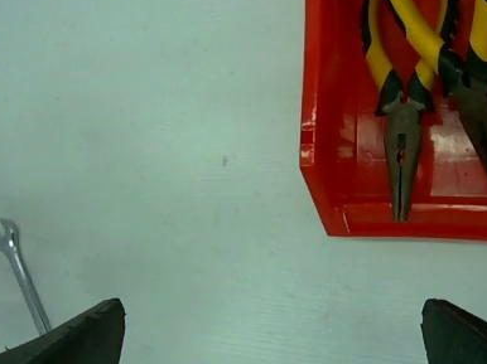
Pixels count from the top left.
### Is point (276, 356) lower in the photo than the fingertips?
Yes.

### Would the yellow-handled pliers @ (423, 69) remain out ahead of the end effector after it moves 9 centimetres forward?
yes

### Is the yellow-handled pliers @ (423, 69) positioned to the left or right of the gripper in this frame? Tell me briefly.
Looks like right.

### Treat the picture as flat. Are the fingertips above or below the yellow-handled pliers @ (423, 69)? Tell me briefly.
In the picture, the fingertips are below the yellow-handled pliers @ (423, 69).

